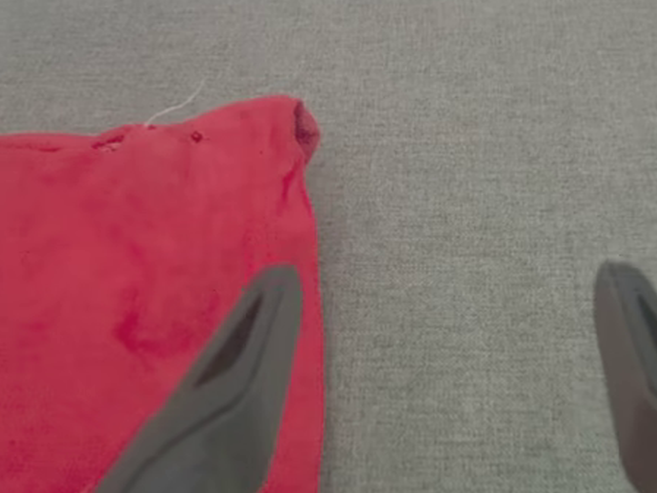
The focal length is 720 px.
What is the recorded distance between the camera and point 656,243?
0.679 feet

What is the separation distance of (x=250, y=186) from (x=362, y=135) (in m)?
0.049

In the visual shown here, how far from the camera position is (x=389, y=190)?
231 millimetres

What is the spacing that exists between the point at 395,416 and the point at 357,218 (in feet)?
0.207

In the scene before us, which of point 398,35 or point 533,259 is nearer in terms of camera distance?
point 533,259

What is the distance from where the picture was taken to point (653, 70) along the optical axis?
24.8 centimetres

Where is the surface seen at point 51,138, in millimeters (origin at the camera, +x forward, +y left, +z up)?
(253, 91, 37)

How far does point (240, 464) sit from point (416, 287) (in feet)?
0.420

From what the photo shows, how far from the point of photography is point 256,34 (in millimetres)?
289

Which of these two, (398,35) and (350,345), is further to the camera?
(398,35)

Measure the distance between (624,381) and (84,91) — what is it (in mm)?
244

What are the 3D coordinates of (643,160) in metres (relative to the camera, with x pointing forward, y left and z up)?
(0.225, -0.103, 0.027)

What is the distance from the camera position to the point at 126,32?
0.302m

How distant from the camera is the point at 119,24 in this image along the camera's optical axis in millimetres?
307

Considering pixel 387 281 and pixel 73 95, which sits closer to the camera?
pixel 387 281

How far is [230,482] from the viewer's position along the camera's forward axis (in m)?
0.086

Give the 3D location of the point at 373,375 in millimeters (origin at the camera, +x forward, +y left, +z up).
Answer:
(198, -13, -34)

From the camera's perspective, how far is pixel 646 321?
3.51 inches

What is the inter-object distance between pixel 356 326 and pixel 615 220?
0.280 feet

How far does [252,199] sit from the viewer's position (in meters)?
0.217

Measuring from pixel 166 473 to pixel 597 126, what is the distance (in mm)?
201
